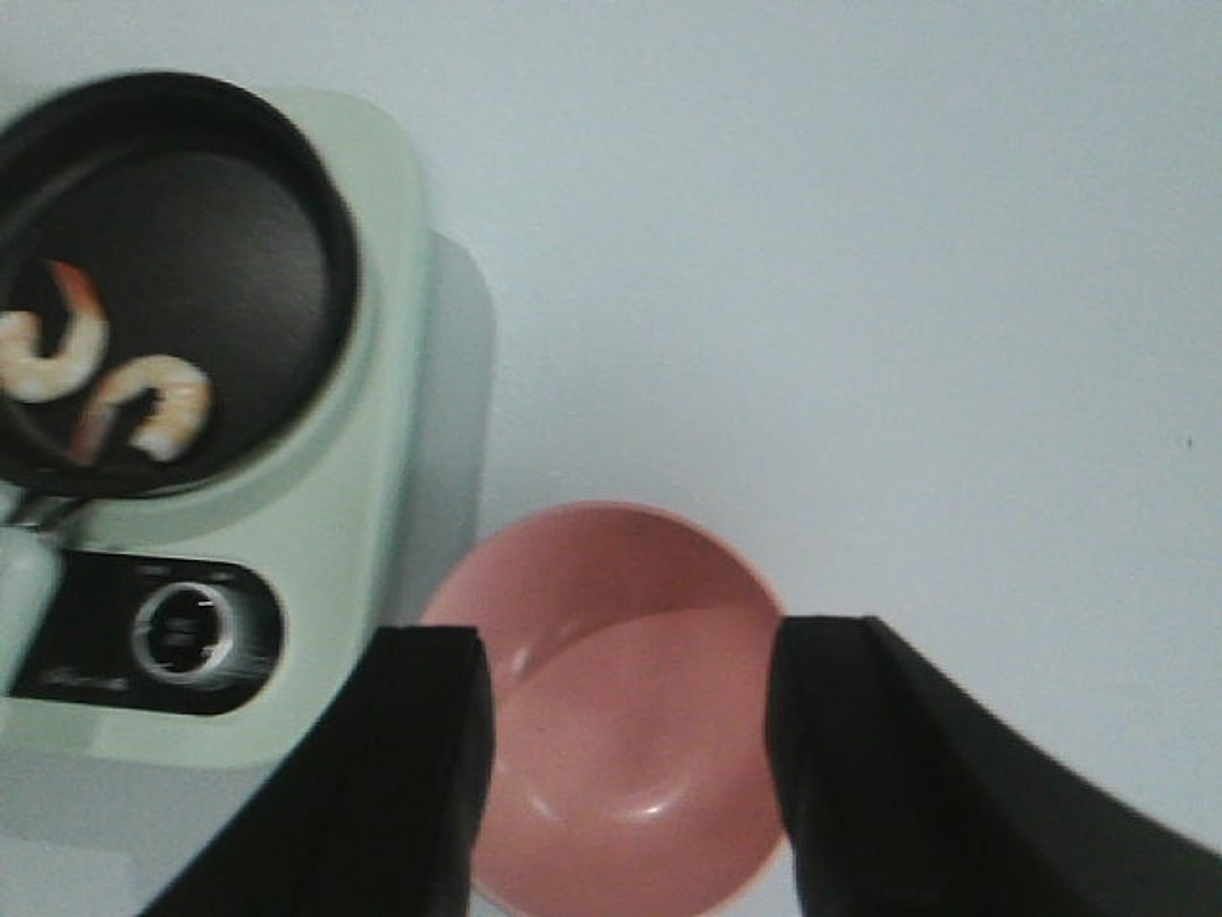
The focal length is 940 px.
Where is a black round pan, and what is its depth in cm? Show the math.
Position in the image: (193, 249)
Edge pixels: (179, 73), (179, 491)
Size in the image = 491 - 73 = 418 px
Physical size ≈ 15.0 cm
Distance = focal length * physical size / size in the image = 940 * 15.0 / 418 = 33.7 cm
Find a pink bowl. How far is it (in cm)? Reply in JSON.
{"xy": [621, 707], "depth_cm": 31.9}
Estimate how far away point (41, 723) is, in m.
0.297
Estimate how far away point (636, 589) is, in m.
0.320
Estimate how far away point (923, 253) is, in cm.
38.2
